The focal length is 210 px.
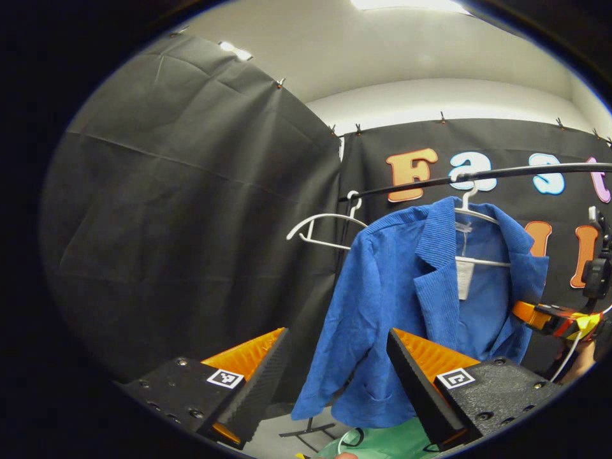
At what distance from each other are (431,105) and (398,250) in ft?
6.287

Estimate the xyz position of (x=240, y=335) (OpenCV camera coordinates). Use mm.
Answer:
(-265, 439, 638)

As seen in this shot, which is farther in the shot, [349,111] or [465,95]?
[349,111]

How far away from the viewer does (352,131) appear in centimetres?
129.3

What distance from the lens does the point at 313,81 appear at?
78.23 inches

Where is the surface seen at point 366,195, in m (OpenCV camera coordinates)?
(0.177, -0.116, 0.574)

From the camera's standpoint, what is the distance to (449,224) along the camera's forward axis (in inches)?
10.96

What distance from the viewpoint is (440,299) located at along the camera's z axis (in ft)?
0.796

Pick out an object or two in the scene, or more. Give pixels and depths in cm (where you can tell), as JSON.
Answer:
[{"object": "green laundry hamper", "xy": [391, 443]}, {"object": "blue corduroy jacket", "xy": [407, 299]}, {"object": "dark rail", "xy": [509, 173], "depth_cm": 21.3}, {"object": "empty white hanger", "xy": [322, 228]}]

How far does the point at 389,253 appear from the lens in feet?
1.059

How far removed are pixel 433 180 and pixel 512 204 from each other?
22.03 inches

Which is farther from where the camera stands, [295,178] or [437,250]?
[295,178]

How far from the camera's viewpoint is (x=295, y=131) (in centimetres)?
95.1

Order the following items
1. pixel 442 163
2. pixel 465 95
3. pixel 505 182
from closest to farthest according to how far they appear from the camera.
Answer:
pixel 505 182 < pixel 442 163 < pixel 465 95

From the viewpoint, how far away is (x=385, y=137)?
1070mm

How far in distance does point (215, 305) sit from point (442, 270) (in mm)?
648

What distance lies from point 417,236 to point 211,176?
24.70 inches

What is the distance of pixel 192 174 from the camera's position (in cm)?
54.8
